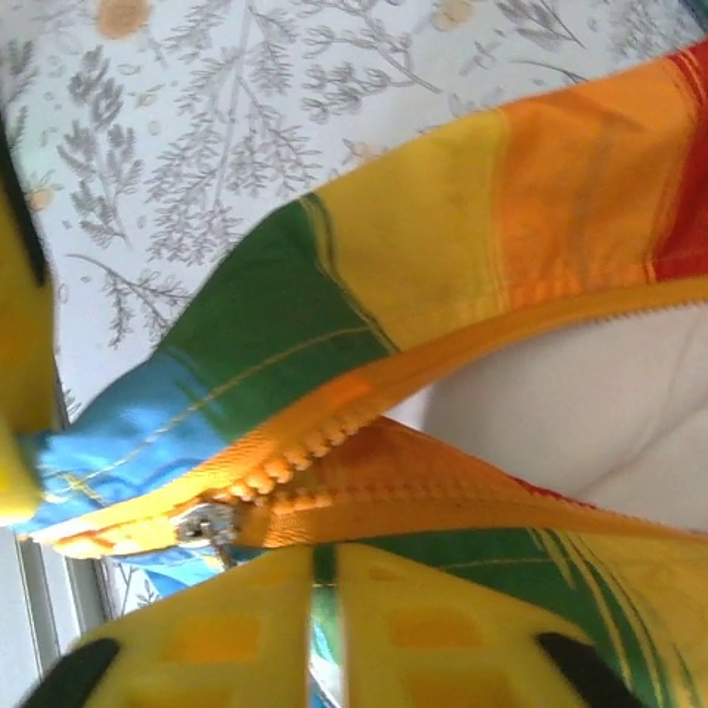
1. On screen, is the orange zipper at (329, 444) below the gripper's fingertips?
no
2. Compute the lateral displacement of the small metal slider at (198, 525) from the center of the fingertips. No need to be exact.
0.02 m to the left
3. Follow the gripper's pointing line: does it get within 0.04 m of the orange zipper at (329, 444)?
yes
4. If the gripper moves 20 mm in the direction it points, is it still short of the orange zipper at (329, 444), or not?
no
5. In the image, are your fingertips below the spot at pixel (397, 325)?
yes
